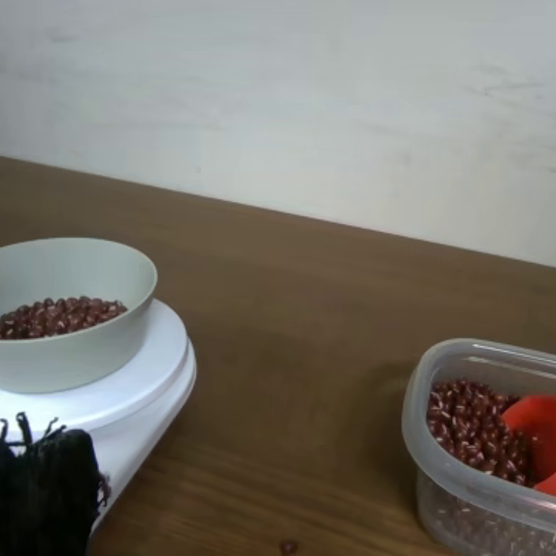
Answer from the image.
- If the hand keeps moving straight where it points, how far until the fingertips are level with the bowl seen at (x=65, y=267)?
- ~24.6 centimeters
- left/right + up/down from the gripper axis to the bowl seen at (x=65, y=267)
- 19.7 centimeters to the left / 6.8 centimeters down
